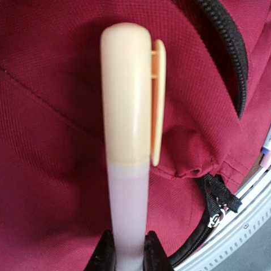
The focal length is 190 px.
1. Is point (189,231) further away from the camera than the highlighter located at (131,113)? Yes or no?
Yes
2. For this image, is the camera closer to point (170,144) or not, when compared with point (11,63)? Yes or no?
No
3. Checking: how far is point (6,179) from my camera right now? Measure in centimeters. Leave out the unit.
7.7
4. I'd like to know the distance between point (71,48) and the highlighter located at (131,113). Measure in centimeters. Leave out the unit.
4.2
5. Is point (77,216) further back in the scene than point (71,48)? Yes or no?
Yes
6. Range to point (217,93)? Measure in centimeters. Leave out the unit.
7.7
